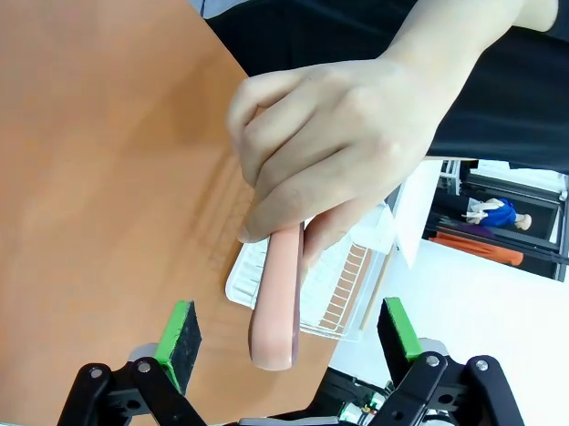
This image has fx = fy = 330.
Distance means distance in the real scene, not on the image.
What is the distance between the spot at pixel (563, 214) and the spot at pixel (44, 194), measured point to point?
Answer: Approximately 4677 mm
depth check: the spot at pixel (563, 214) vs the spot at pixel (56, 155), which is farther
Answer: The spot at pixel (563, 214)
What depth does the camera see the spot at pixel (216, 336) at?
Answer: Approximately 541 mm
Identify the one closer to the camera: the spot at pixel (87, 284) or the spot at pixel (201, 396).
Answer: The spot at pixel (87, 284)
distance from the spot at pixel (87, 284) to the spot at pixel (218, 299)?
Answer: Approximately 237 mm
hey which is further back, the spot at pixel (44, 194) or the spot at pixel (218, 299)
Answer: The spot at pixel (218, 299)
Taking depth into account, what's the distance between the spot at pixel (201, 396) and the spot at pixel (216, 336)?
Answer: Approximately 132 mm
